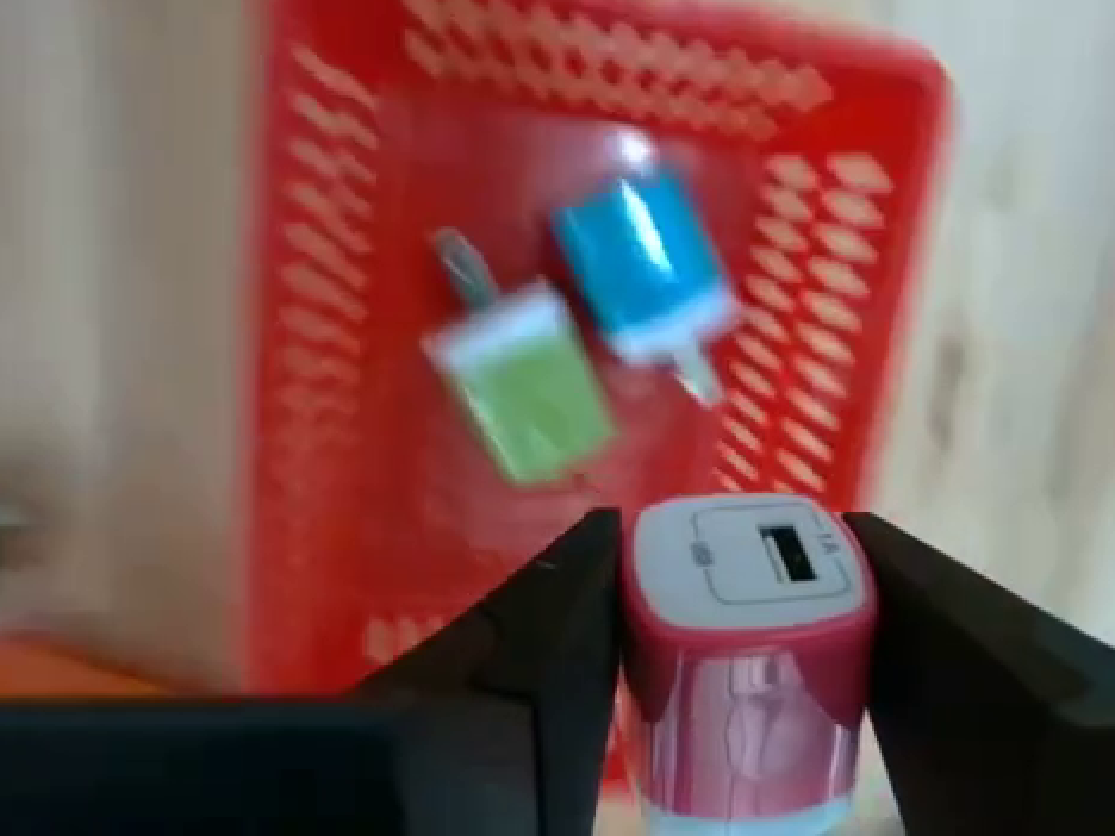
In reality, the blue charger near (x=642, y=265) is 0.029 metres wide.
In the real scene, the pink-and-white USB charger near (x=749, y=658) and the green charger near (x=522, y=384) are separated by 0.090 metres, point to point.
In the real world, the longest dimension of the blue charger near (x=642, y=265) is about 0.054 metres.
The pink-and-white USB charger near (x=749, y=658) lies at roughly 0.081 metres from the camera.
